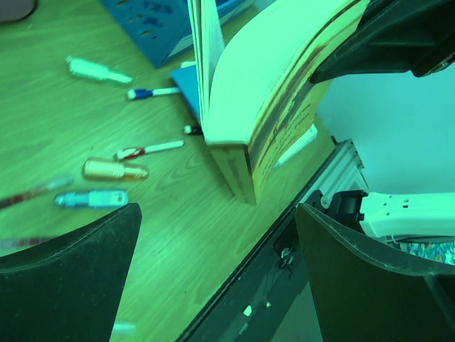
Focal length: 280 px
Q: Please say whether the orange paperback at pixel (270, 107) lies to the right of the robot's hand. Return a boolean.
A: True
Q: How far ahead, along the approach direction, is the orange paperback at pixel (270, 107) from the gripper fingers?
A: About 0.024 meters.
